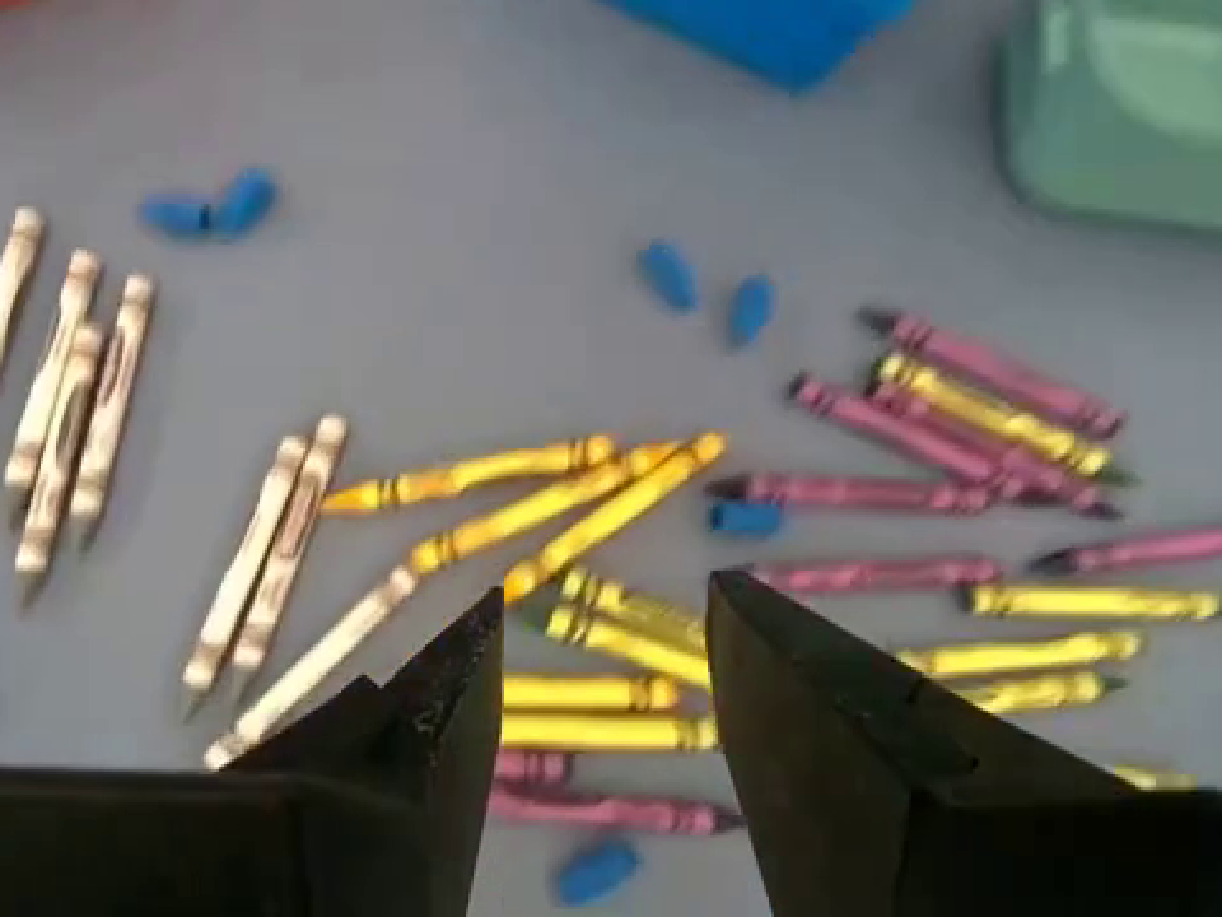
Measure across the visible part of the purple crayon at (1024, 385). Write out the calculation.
Actual span ≈ 9.1 cm
Edges: (863, 308), (1118, 430)
Span in pixels = √((1118 - 863)² + (430 - 308)²) = 283 px
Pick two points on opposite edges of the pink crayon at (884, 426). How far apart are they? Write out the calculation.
Actual span ≈ 8.2 cm
Edges: (792, 384), (1023, 490)
Span in pixels = √((1023 - 792)² + (490 - 384)²) = 254 px
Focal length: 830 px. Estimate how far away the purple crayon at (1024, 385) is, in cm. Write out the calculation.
Distance from the camera = focal length · actual span / span in pixels = 830 · 9.1 / 283 = 26.7 cm
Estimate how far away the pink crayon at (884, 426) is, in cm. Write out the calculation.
Distance from the camera = focal length · actual span / span in pixels = 830 · 8.2 / 254 = 26.8 cm
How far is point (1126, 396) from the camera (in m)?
0.28
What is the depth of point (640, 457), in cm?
26.1
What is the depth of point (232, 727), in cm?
24.0
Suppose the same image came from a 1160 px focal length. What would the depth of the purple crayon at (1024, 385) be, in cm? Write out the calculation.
Distance from the camera = focal length · actual span / span in pixels = 1160 · 9.1 / 283 = 37.3 cm
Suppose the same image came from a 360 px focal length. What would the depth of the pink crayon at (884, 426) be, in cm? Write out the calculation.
Distance from the camera = focal length · actual span / span in pixels = 360 · 8.2 / 254 = 11.6 cm
